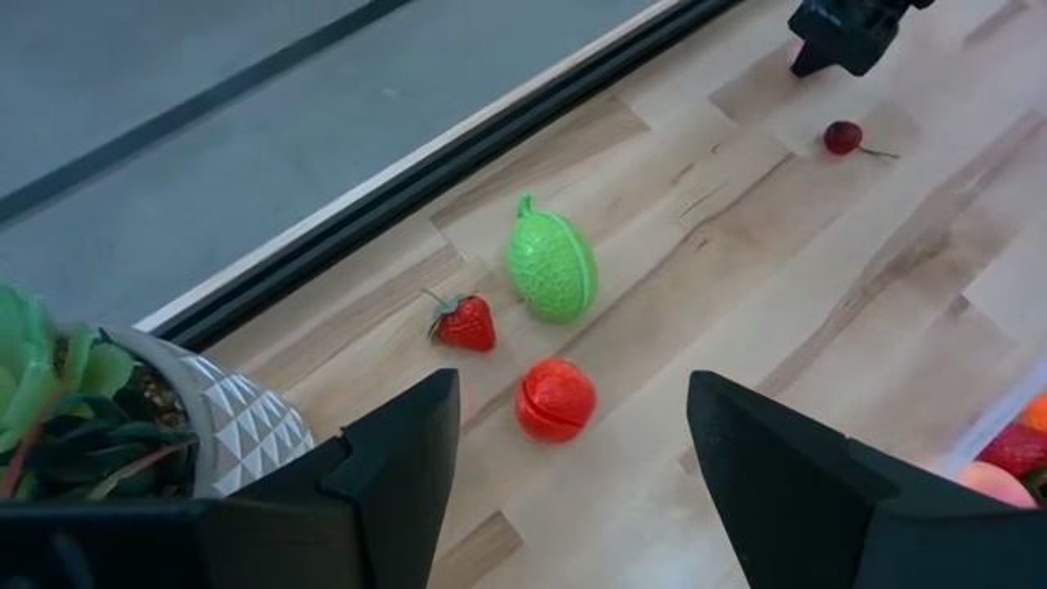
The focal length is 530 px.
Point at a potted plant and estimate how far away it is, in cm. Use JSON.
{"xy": [98, 408], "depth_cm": 16.1}
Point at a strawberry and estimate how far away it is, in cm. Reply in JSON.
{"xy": [463, 321], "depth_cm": 30.3}
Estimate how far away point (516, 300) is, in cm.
33.8
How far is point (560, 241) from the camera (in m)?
0.31
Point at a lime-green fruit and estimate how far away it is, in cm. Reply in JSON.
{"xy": [550, 267], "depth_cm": 30.3}
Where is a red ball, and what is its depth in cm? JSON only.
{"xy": [557, 401], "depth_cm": 27.7}
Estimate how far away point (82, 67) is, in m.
1.48
